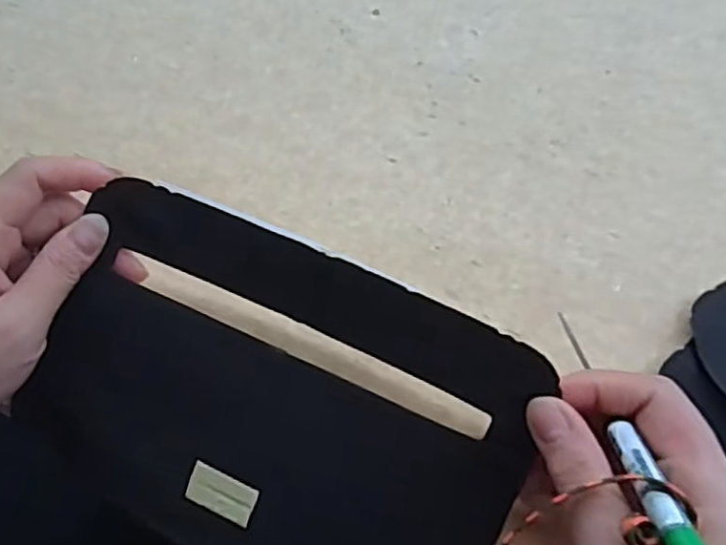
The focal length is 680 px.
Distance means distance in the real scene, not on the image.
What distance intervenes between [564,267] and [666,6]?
0.162m

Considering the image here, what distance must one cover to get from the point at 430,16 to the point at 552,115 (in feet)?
0.267

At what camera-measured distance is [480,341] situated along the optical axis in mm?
331

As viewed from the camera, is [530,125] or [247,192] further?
[530,125]

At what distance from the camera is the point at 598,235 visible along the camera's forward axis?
34.2cm

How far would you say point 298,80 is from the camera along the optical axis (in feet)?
1.131

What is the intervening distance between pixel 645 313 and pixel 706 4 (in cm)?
17.6

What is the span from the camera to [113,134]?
1.043ft

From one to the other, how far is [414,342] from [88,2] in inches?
9.68

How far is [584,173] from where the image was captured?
0.351 meters

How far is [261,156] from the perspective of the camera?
1.082 ft

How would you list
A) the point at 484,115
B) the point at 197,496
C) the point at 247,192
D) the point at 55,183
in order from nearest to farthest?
the point at 55,183 < the point at 197,496 < the point at 247,192 < the point at 484,115

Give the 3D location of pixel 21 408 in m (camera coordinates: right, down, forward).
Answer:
(-0.233, 0.093, 0.436)

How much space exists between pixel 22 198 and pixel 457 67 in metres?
0.228

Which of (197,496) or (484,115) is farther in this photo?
(484,115)

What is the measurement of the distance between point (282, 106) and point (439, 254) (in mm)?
106

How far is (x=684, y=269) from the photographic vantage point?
13.49 inches

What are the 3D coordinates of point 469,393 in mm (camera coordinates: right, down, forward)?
(45, 53, 330)

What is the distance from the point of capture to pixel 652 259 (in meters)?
0.342

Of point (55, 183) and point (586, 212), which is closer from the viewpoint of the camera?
point (55, 183)

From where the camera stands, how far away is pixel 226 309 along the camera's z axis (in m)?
0.298

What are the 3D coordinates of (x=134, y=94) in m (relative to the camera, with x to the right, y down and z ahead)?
(-0.116, -0.091, 0.324)

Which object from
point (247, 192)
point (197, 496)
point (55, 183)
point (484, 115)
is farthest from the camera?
point (484, 115)
